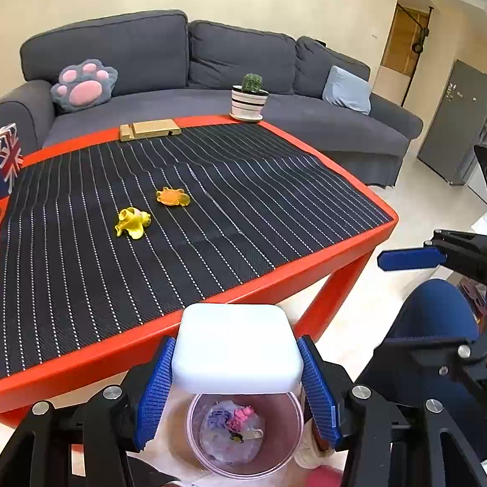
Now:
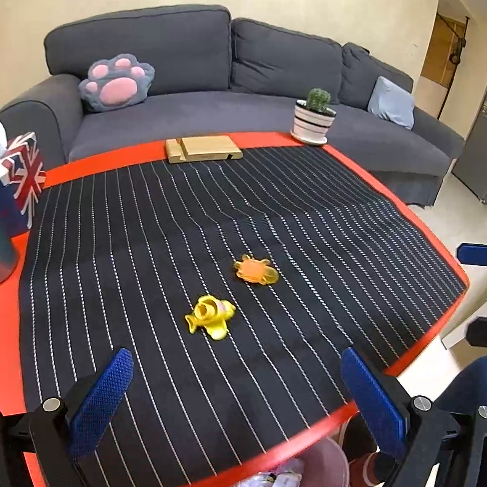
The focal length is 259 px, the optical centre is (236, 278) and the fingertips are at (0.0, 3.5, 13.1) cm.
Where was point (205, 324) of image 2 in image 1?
[126, 226]
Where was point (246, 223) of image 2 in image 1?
[171, 171]
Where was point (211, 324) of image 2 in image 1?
[130, 226]
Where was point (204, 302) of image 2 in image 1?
[125, 210]
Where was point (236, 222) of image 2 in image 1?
[164, 170]
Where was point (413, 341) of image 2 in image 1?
[320, 248]
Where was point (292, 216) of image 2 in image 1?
[213, 166]
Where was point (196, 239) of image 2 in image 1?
[132, 183]
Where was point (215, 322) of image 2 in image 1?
[132, 223]
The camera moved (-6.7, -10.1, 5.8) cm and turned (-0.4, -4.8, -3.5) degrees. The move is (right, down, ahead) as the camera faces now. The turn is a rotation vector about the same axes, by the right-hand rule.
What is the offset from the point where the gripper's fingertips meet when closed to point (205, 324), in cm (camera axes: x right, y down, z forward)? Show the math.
In image 1: (126, 226)
Lens distortion: too large to triangulate
Estimated depth ≈ 20.8 cm
Right of the camera ≈ -2.6 cm
Down from the camera ≈ 3.8 cm
Offset = (right, down, depth) − fingertips = (-2.6, 3.8, 20.8) − (0.0, 3.5, 13.1) = (-2.6, 0.3, 7.7) cm
Between the fingers? no
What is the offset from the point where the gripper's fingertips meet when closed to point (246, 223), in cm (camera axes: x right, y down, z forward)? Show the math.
In image 1: (171, 171)
Lens distortion: too large to triangulate
Estimated depth ≈ 29.4 cm
Right of the camera ≈ 1.1 cm
Down from the camera ≈ -6.4 cm
Offset = (right, down, depth) − fingertips = (1.1, -6.4, 29.4) − (0.0, 3.5, 13.1) = (1.1, -9.9, 16.3) cm
Between the fingers? no
